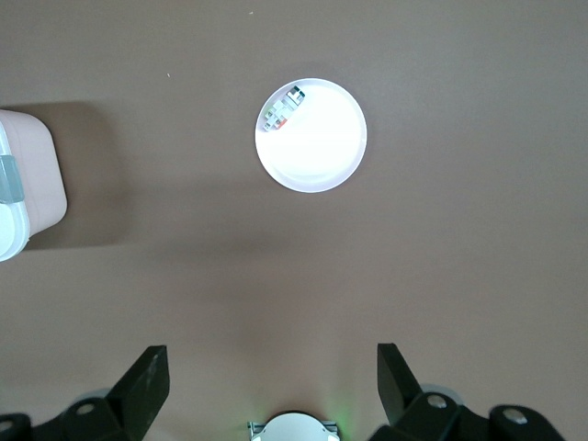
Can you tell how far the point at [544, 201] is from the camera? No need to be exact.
62 cm
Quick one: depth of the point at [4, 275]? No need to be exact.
68 cm
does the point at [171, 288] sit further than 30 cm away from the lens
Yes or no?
yes
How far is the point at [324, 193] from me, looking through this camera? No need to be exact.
63 cm
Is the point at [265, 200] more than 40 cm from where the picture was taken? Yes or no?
yes
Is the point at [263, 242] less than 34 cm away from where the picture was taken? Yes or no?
no
